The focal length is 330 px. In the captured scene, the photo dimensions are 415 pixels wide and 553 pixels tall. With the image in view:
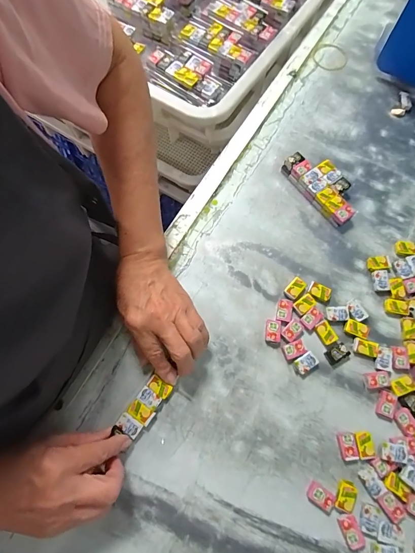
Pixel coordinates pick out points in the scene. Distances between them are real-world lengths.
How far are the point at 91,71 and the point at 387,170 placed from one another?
1.353 ft

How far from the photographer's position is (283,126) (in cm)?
50.6

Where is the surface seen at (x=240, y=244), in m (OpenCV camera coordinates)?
(0.044, -0.043, 0.435)

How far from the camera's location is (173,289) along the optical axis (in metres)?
0.36

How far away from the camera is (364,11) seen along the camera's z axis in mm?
596

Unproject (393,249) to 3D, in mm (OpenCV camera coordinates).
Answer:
(246, -35, 433)

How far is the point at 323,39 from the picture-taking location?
568mm

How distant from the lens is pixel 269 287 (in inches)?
16.37

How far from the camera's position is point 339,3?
1.945 feet

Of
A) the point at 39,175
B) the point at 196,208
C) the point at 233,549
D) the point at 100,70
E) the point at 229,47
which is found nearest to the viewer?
the point at 39,175

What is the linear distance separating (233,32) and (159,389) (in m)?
0.55

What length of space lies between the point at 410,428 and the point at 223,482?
211mm

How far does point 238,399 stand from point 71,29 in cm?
38.1

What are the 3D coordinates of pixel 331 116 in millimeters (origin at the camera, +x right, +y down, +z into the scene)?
(193, -249, 513)

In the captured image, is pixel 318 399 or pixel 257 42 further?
pixel 257 42

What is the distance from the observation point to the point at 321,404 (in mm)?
374

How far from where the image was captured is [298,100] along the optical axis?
1.716 feet

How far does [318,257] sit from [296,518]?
0.29m

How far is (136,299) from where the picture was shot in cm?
34.2

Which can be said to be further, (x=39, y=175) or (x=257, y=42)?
(x=257, y=42)

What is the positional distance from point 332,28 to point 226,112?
290 millimetres

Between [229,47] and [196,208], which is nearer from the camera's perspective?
[196,208]

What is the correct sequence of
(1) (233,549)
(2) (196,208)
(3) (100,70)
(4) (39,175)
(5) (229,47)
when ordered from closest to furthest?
(4) (39,175)
(3) (100,70)
(1) (233,549)
(2) (196,208)
(5) (229,47)
